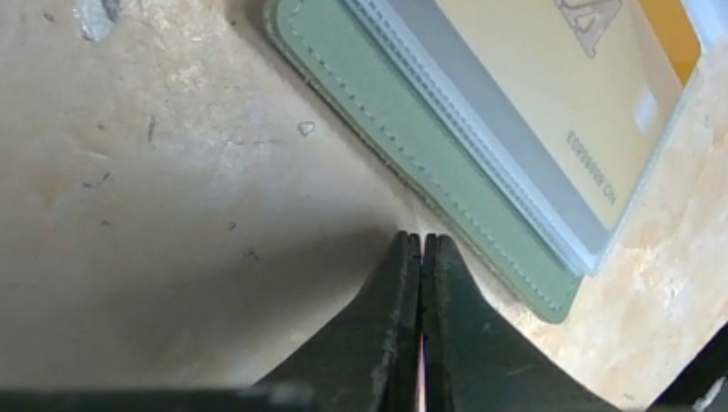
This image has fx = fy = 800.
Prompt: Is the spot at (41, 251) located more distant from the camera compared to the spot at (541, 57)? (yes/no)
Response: No.

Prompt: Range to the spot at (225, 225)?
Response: Around 0.129 m.

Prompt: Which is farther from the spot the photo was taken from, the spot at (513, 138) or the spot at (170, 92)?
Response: The spot at (513, 138).

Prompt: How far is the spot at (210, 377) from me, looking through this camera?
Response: Around 0.135 m.

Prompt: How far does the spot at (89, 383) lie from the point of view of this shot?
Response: Around 0.123 m.

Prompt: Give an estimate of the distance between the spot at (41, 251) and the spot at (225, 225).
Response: Around 0.028 m.

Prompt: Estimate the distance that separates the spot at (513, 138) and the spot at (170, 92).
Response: Around 0.066 m.

